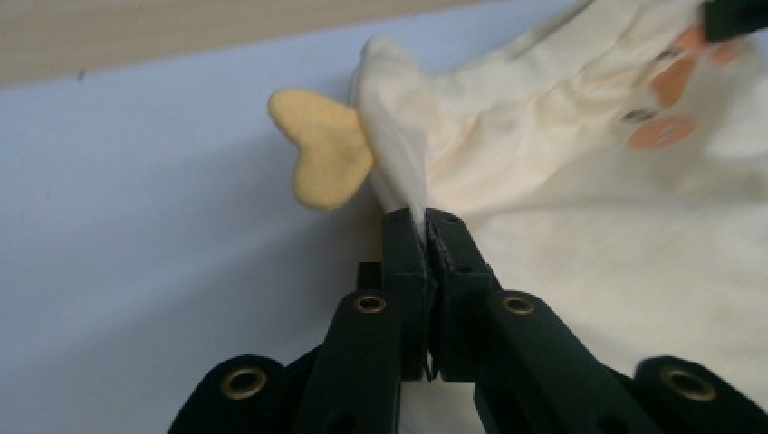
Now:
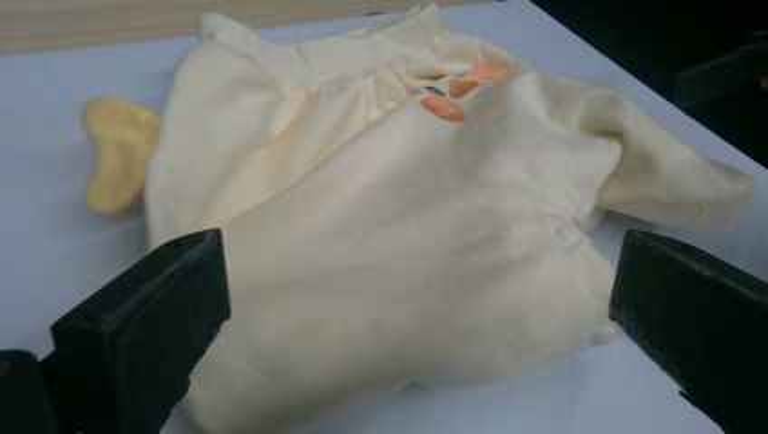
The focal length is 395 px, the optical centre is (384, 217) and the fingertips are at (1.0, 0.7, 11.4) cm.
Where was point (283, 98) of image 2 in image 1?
[441, 127]
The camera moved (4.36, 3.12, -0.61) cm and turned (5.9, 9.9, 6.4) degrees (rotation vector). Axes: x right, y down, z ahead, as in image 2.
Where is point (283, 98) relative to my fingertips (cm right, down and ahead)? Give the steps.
Match in image 1: (441, 127)
Lens distortion: small
Without the rotation = (441, 127) rotated by (-5.9, -9.9, -6.4) degrees = (364, 168)
Shift in x = 364 - 283 = 81 px
Pixels from centre = 364 - 384 = -20 px
Depth = (focal length · move right - pixels from centre · move ahead) / shift = (395 · 4.36 - (-20) · (-0.61)) / 81 = (1722.2 - 12.2) / 81 = 1710 / 81 = 21.1 cm
Right of the camera = (x - centre x) · depth / focal length = (283 - 384) · 21.1 / 395 = -5.4 cm
Down from the camera = (y - centre y) · depth / focal length = (98 - 217) · 21.1 / 395 = -6.4 cm
Offset = (right, down, depth) - fingertips = (-5.4, -6.4, 21.1) - (1.0, 0.7, 11.4) = (-6.4, -7.1, 9.7) cm
Between the fingers? no
